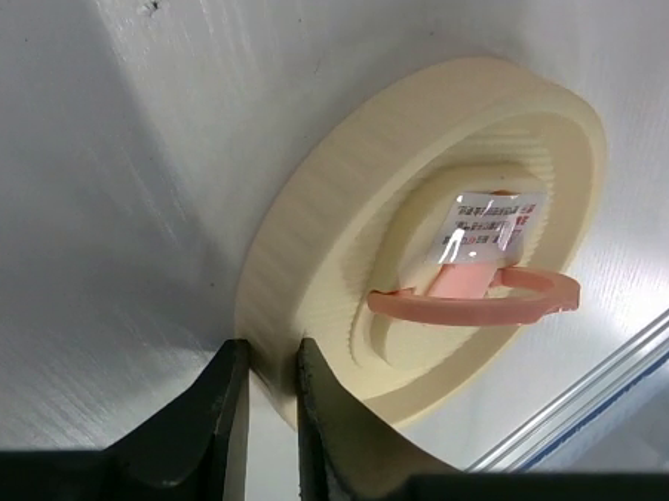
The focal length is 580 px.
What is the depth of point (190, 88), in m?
0.10
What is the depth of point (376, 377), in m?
0.17
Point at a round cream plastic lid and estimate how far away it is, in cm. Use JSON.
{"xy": [469, 123], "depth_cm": 11.9}
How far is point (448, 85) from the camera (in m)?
0.12
